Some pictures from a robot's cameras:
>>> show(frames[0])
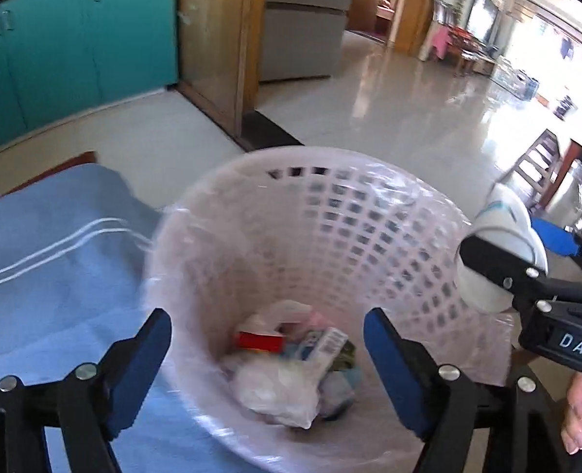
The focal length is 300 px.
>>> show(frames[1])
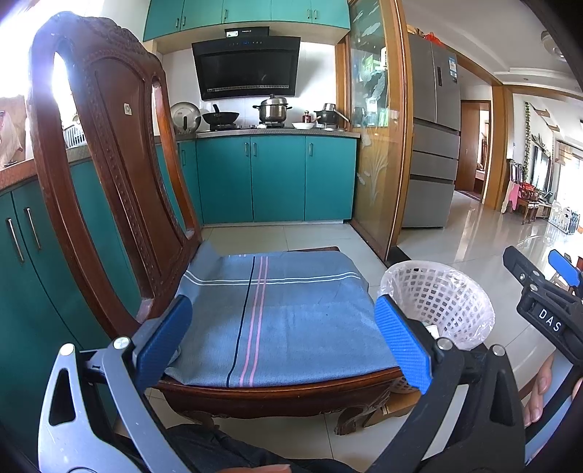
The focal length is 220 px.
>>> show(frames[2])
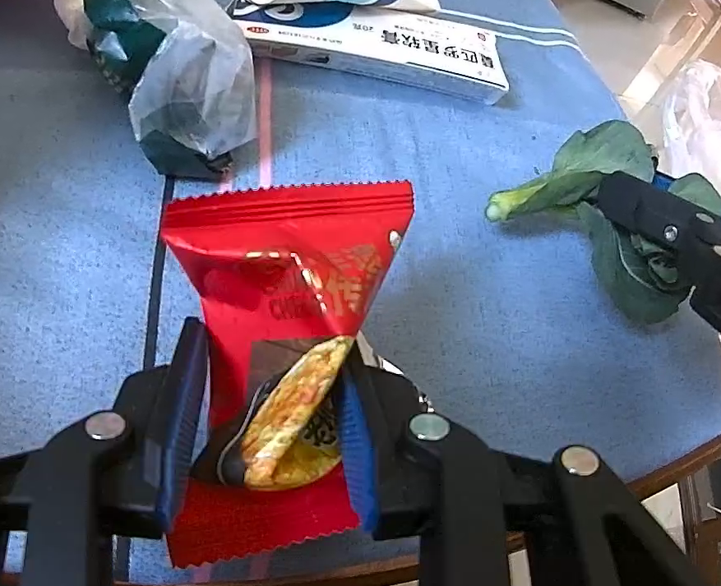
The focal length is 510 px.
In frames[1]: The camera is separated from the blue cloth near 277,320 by 16.0 in.
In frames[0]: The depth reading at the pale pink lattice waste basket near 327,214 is 13.1 in.
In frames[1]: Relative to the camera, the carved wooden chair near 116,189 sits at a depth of 10.3 in.
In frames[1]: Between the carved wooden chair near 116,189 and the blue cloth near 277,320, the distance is 14.2 in.
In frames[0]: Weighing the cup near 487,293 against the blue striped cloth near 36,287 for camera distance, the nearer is the cup.
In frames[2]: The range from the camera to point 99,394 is 5.1 in.
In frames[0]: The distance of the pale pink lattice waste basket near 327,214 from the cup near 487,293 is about 8.4 in.
